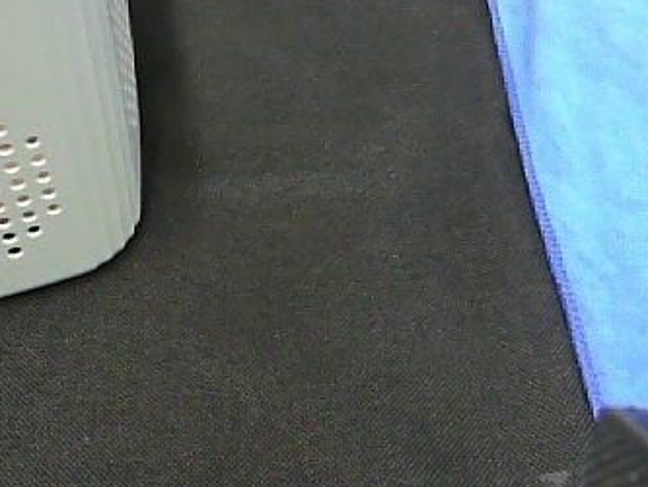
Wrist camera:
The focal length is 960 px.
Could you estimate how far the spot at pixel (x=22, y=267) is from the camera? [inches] Close to 16.4in.
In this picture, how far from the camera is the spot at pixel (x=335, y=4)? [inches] Around 22.6in.
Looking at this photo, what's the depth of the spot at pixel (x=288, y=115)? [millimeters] It's roughly 514mm from the lens.
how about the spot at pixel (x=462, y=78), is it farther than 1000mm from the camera No
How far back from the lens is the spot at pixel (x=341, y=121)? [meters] I'd estimate 0.511m.
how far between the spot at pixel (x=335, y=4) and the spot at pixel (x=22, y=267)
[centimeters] I'd say 26.0cm.
